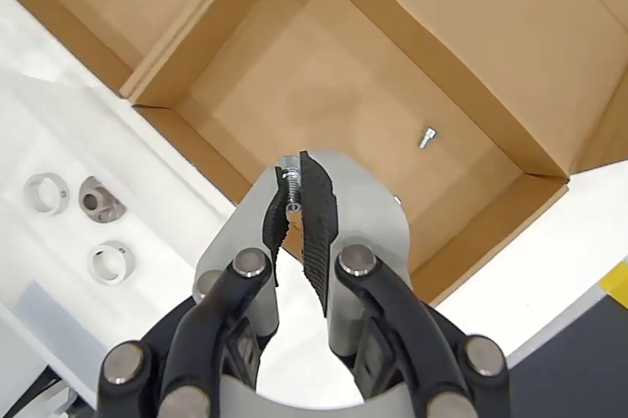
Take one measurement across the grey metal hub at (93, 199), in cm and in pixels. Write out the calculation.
Actual size ≈ 5.0 cm
Opposite edges: (80, 187), (116, 220)
Apparent size = √((116 - 80)² + (220 - 187)²) = 49 px
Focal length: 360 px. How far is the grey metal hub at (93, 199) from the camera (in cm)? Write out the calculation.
Depth = focal length · actual size / apparent size = 360 · 5.0 / 49 = 36.7 cm
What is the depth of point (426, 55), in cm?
30.6
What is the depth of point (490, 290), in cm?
36.1
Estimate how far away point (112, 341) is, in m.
0.43
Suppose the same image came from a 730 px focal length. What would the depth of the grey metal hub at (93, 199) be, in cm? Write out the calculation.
Depth = focal length · actual size / apparent size = 730 · 5.0 / 49 = 74.5 cm
